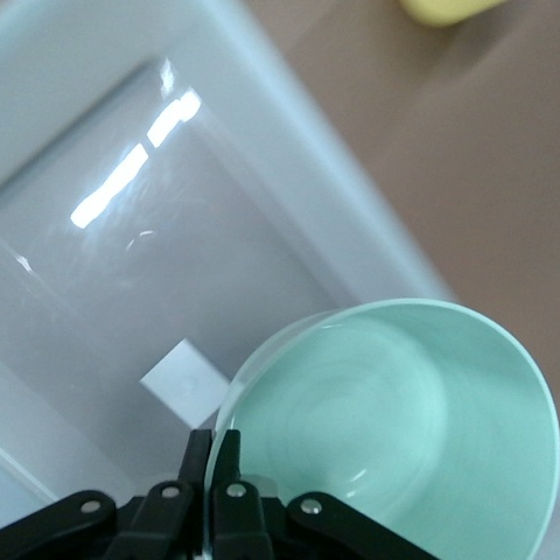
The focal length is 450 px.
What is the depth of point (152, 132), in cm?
24.3
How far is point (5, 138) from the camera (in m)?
0.232
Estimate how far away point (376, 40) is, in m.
0.251
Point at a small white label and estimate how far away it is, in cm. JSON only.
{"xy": [181, 384], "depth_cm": 27.0}
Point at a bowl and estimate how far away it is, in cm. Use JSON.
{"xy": [403, 431], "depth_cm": 19.6}
